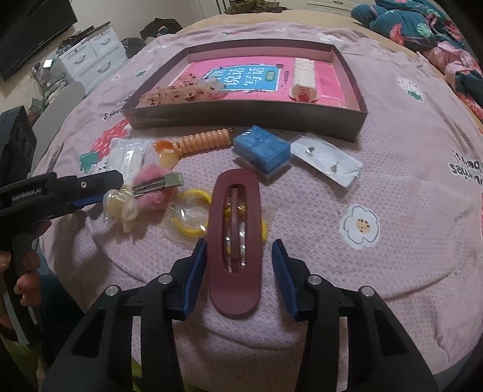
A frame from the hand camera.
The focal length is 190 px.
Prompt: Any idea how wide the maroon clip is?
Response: 33 millimetres

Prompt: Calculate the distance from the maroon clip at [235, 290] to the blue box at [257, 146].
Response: 105 millimetres

